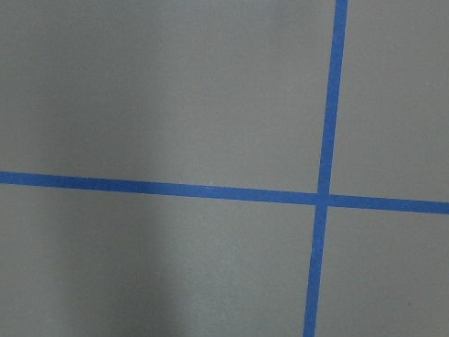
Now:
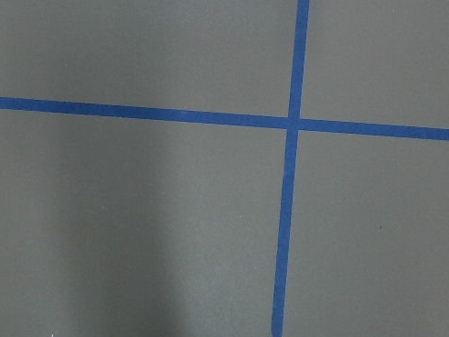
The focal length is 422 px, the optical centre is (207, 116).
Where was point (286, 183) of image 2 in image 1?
[315, 262]
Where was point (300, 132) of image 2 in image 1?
[329, 208]
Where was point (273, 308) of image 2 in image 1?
out of view
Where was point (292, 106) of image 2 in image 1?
[321, 183]
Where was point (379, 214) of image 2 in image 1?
[412, 294]
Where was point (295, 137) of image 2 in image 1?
[324, 213]
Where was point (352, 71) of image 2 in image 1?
[386, 145]
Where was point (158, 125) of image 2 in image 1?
[179, 202]
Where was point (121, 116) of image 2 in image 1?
[139, 192]
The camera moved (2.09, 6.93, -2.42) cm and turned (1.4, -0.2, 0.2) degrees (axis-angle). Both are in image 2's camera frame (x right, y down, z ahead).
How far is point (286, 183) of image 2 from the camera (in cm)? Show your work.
Same point in image 1: (315, 262)
Lens distortion: small
Without the rotation = (315, 262) rotated by (-1.4, 0.2, -0.2) degrees = (318, 273)
Shift in y = 273 - 183 = 90 px
Pixels from centre = 273 - 116 = 157 px
Depth = (focal length * move down - pixels from centre * move ahead) / shift = (422 * 6.93 - 157 * (-2.42)) / 90 = (2924.46 - (-379.94)) / 90 = 3304.4 / 90 = 36.7 cm
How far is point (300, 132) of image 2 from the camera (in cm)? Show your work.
Same point in image 1: (329, 208)
Lens distortion: small
Without the rotation = (329, 208) rotated by (-1.4, 0.2, -0.2) degrees = (332, 219)
Shift in y = 219 - 132 = 87 px
Pixels from centre = 219 - 116 = 103 px
Depth = (focal length * move down - pixels from centre * move ahead) / shift = (422 * 6.93 - 103 * (-2.42)) / 87 = (2924.46 - (-249.26)) / 87 = 3173.72 / 87 = 36.5 cm
